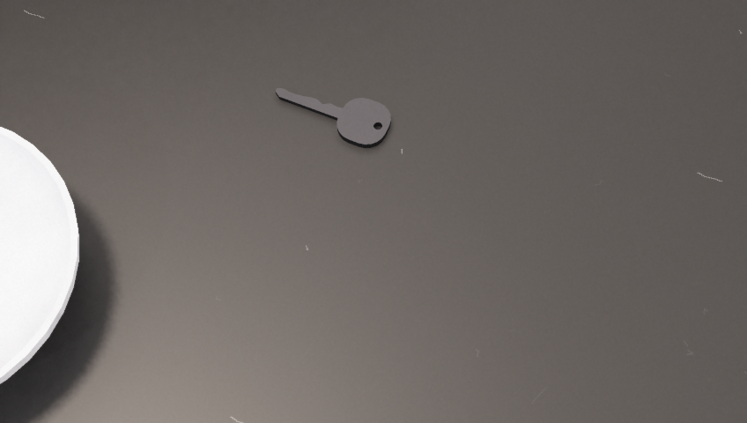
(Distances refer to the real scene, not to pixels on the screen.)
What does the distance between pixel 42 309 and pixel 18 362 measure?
4.1 cm

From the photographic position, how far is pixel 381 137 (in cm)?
54.9

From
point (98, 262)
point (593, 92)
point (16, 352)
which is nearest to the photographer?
point (16, 352)

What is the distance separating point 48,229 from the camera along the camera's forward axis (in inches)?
20.45

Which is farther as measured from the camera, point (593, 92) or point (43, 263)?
point (593, 92)

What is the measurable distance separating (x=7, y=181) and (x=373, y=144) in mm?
164

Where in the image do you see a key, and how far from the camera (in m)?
[349, 117], 0.554 m

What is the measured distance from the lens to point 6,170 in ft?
1.730

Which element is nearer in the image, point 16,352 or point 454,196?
point 16,352

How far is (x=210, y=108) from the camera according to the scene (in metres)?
0.562

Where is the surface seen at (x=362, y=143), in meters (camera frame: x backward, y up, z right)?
(-0.548, 0.031, -0.005)

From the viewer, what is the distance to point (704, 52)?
1.874 ft

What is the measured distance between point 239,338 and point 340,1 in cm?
18.1

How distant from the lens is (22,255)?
0.525 m

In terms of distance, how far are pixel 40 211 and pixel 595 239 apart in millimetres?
244

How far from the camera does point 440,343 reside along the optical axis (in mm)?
508

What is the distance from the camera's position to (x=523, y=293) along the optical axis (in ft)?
1.698

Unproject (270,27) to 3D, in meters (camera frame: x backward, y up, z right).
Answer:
(-0.582, 0.089, -0.050)
